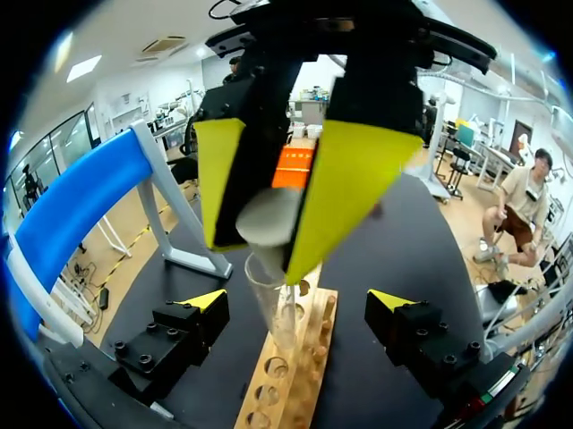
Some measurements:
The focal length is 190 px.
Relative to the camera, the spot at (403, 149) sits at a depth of 6.0 centimeters.
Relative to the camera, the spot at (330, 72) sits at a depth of 357.7 centimeters.
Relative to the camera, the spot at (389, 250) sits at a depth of 34.1 centimeters.
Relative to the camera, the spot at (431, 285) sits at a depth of 27.1 centimeters.
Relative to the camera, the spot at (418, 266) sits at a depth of 30.6 centimeters.
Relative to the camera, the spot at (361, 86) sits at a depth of 5.9 centimeters.
